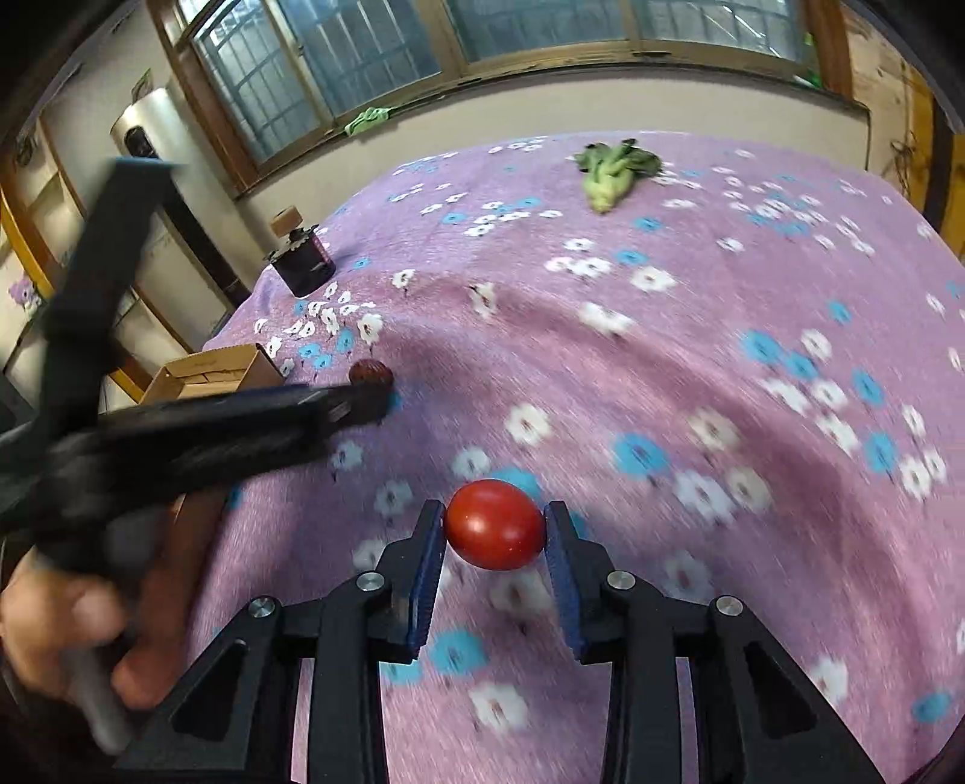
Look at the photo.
Someone wants to drag the flowery purple cloth @ [765, 289] to the red tomato @ [494, 526]. Do they drag it right or left in the picture? Return JSON. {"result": "left"}
Is the red tomato @ [494, 526] too big across to fit between gripper fingers set to 5.1cm? Return JSON. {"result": false}
The red tomato @ [494, 526] is fixed. To meet it, should the flowery purple cloth @ [765, 289] go farther from the camera or closer to the camera? Reply with one of those two words. Return JSON. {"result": "closer"}
To put the red tomato @ [494, 526] at the flowery purple cloth @ [765, 289], which way in the frame must it move? Answer with up or down. Return JSON. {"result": "up"}
